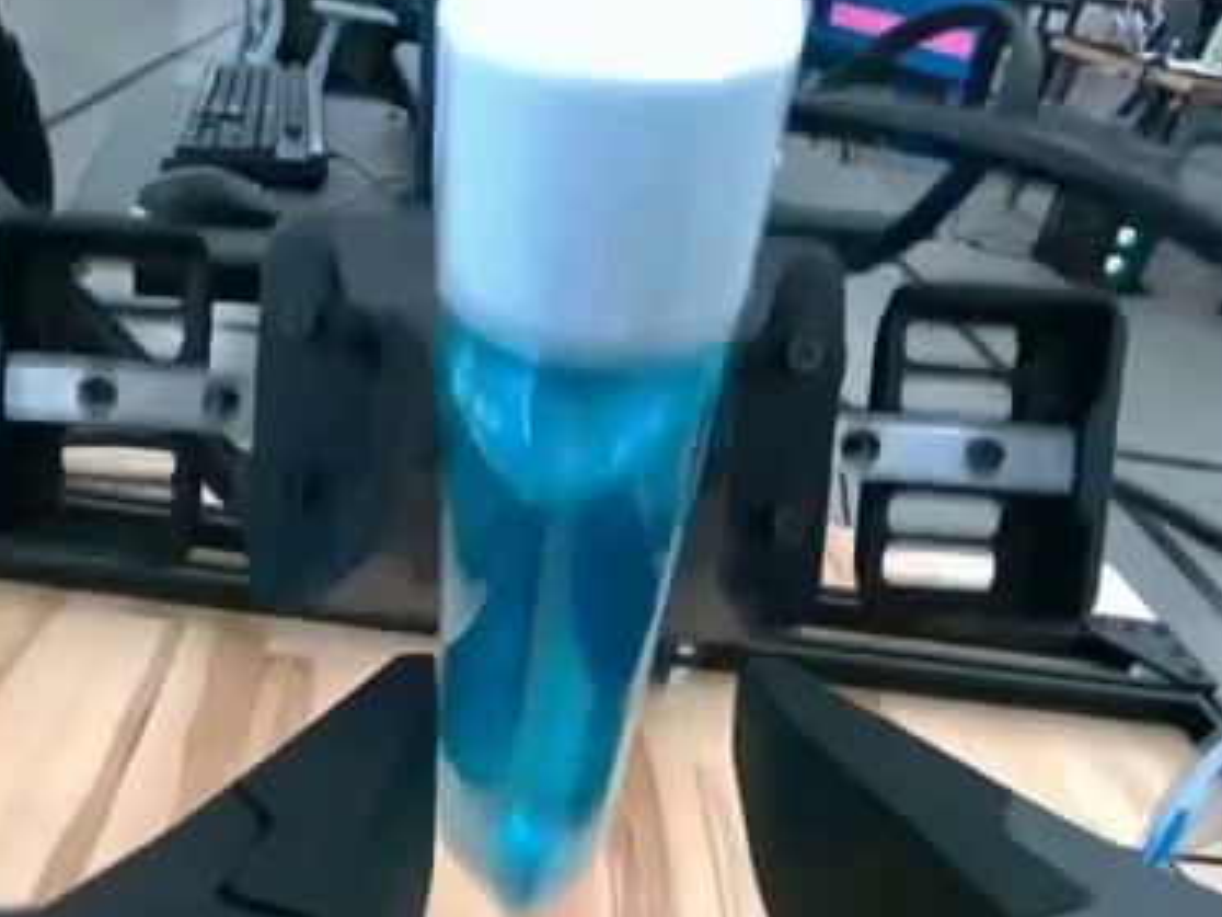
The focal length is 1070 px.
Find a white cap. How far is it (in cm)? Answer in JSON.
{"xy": [622, 34], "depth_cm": 6.7}
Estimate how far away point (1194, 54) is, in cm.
440.3
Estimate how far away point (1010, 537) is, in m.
0.179
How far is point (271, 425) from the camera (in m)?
0.155
